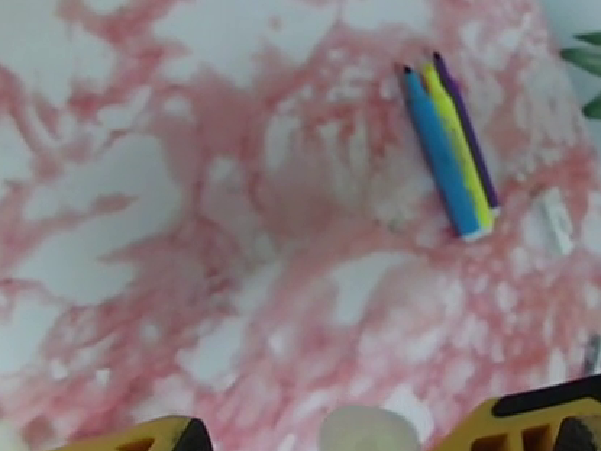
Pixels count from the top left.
Q1. Which side should I shove the yellow pen at pixel x=439, y=94 from, right or left, so it slides out of the frame across the closer side edge?
A1. left

Q2. Is there more horizontal room between the yellow pen at pixel x=439, y=94 and the left edge of the photo than between it and the right edge?
A2. yes

